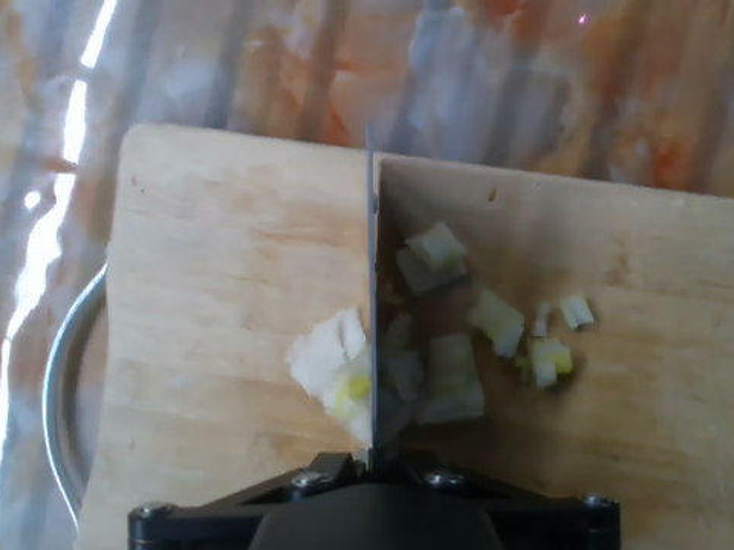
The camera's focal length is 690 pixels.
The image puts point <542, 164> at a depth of 11.1 in.
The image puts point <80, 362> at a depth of 12.2 in.
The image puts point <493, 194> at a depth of 10.6 in.
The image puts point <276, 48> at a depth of 11.6 in.
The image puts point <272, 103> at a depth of 11.6 in.
